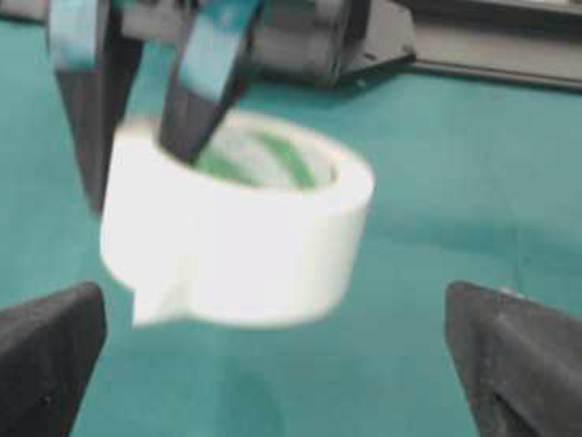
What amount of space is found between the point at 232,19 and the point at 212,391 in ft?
0.57

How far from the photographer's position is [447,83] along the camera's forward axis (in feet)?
2.57

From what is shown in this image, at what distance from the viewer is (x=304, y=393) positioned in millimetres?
466

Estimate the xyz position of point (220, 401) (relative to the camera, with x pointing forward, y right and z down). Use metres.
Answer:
(0.456, -0.031, 0.081)

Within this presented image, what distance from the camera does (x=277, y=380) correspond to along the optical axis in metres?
0.47

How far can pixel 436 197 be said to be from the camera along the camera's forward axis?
0.63 meters

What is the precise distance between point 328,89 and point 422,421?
13.57 inches

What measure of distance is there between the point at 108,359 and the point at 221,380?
0.173ft

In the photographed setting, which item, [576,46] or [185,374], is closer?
[185,374]

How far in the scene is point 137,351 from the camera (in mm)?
478

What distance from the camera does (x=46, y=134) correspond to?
648 mm

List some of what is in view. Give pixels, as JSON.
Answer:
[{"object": "duct tape", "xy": [237, 231]}]

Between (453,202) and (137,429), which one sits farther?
(453,202)

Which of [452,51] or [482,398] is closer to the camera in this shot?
[482,398]

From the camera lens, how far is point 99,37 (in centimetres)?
37.1

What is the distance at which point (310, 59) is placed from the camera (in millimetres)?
380

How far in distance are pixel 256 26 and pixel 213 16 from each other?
0.02 meters

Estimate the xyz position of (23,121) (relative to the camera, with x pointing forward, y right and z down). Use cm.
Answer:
(65.8, -17.0, -6.1)
